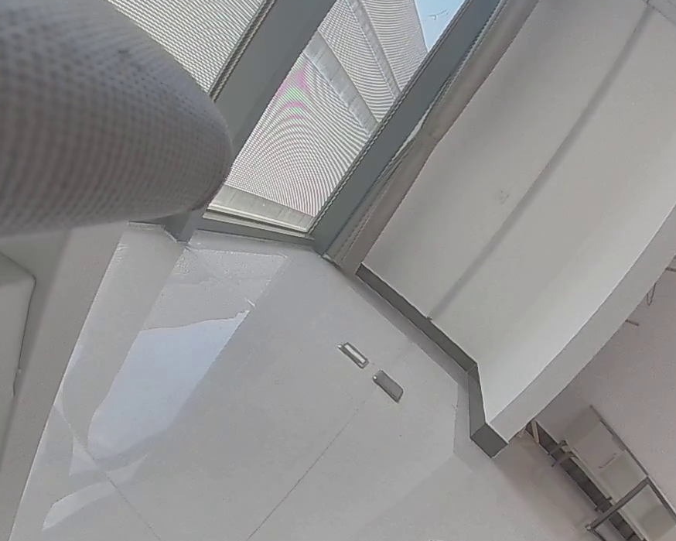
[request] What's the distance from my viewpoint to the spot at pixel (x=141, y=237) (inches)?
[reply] 43.8
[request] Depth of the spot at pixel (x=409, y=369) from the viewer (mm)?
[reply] 1800
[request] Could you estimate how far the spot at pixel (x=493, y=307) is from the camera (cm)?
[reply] 275.9
